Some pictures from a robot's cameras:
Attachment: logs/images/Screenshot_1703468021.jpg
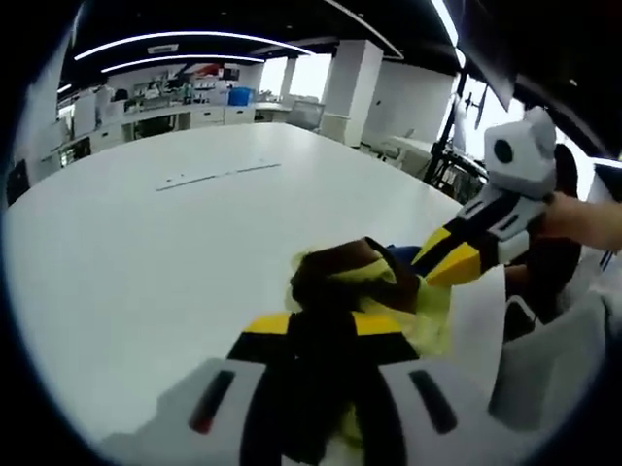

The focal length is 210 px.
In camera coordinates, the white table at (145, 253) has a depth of 0.187 metres.
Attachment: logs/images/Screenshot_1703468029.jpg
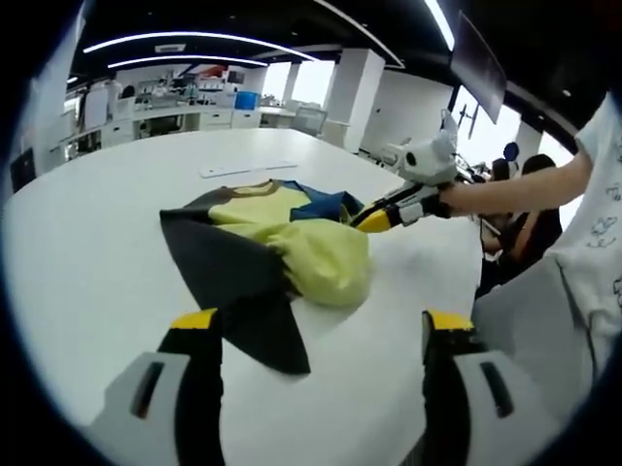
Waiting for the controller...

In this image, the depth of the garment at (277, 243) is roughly 0.244 metres.
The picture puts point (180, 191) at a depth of 0.350 metres.
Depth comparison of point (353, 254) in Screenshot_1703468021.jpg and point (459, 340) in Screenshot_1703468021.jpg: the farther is point (459, 340) in Screenshot_1703468021.jpg.
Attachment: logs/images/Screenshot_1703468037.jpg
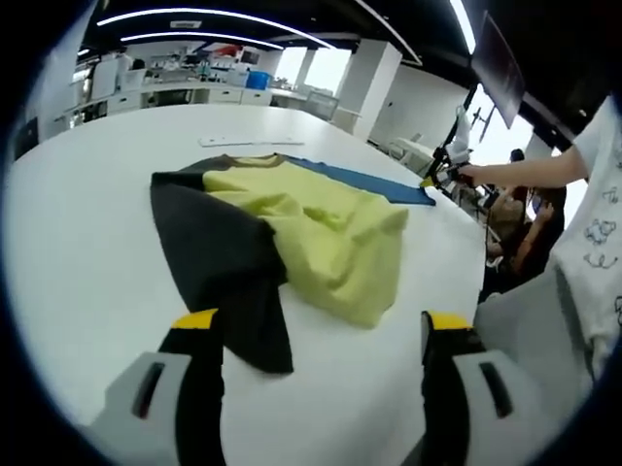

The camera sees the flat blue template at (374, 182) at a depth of 0.501 metres.
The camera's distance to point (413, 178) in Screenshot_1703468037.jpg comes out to 0.684 metres.
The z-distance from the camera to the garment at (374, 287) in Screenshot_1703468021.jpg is 0.129 metres.
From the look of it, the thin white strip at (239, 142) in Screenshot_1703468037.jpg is 0.445 metres from the camera.
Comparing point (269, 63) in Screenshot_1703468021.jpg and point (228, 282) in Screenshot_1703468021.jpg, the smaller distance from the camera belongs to point (228, 282) in Screenshot_1703468021.jpg.
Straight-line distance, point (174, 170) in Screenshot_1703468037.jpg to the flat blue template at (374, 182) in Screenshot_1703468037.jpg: 0.451 metres.
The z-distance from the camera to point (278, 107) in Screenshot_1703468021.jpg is 2.475 metres.
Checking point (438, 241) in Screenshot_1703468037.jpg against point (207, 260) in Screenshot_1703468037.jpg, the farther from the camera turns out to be point (438, 241) in Screenshot_1703468037.jpg.
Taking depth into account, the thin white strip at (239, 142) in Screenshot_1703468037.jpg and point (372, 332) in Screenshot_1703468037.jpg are 0.481 metres apart.
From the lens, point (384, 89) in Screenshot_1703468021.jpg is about 4.059 metres away.
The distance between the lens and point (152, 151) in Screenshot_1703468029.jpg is 0.505 metres.
